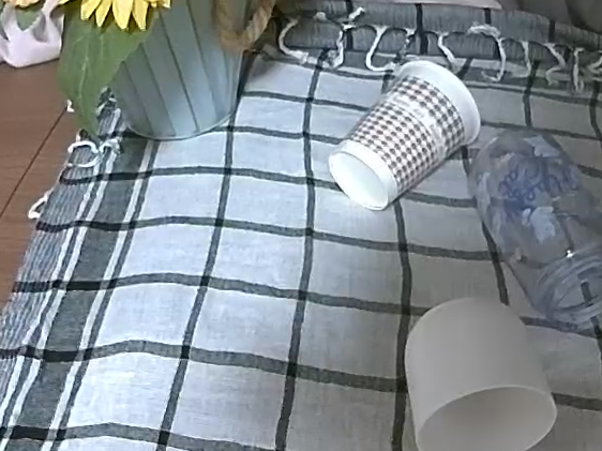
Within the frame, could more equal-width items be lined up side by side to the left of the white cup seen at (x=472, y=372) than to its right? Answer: Yes
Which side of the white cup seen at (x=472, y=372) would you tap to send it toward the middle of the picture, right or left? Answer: Right
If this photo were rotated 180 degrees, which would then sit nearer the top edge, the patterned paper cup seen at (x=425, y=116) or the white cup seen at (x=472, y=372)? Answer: The white cup
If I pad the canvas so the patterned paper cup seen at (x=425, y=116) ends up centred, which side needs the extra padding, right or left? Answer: Right
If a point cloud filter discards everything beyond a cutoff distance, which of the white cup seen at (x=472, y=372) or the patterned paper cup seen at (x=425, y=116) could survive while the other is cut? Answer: The white cup
